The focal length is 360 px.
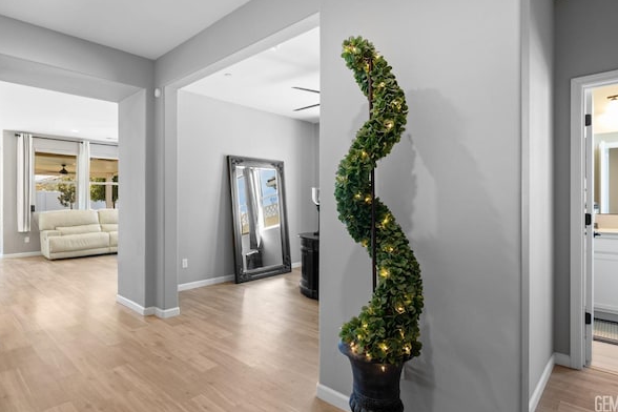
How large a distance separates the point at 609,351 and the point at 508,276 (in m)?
2.36

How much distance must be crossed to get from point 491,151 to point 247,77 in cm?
348

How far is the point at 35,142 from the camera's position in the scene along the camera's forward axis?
7836mm

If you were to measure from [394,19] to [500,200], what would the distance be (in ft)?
3.56

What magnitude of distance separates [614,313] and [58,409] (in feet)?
15.9

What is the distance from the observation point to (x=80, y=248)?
745cm

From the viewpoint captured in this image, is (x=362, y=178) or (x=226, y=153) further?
(x=226, y=153)

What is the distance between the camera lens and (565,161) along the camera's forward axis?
271cm

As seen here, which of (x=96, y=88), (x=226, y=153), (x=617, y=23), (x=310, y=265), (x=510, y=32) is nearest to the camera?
(x=510, y=32)

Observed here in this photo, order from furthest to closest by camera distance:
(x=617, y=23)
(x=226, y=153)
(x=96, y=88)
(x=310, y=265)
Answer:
(x=226, y=153) → (x=310, y=265) → (x=96, y=88) → (x=617, y=23)

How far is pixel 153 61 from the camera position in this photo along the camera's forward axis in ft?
12.7

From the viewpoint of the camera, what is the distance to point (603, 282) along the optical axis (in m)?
3.75

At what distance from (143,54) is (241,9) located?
1508 millimetres

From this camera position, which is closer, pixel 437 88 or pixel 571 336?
pixel 437 88

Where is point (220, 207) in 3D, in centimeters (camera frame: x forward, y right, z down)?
(537, -135, 2)

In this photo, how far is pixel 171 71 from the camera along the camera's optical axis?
362cm

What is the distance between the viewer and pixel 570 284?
2722 mm

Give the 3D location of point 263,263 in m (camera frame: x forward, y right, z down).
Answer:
(5.69, -0.73, 0.91)

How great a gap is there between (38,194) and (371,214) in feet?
30.1

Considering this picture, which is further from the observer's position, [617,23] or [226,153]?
[226,153]

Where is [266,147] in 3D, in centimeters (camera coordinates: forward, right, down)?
(605, -73, -100)

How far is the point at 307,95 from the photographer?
5141 mm

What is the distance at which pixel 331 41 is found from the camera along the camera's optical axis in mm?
2168
